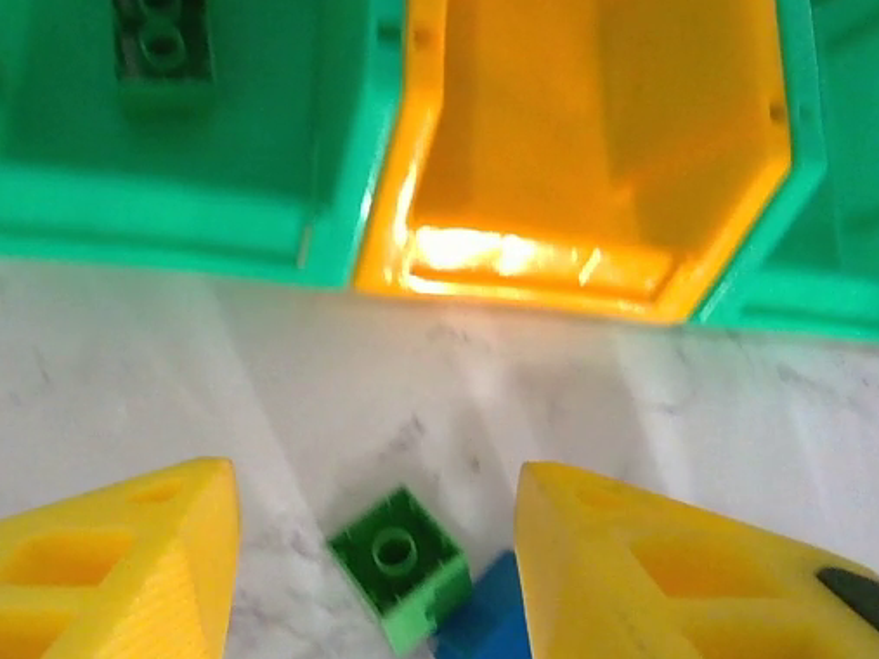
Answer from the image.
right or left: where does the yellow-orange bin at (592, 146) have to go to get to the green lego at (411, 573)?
left
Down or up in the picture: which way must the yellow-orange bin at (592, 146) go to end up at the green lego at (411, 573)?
down
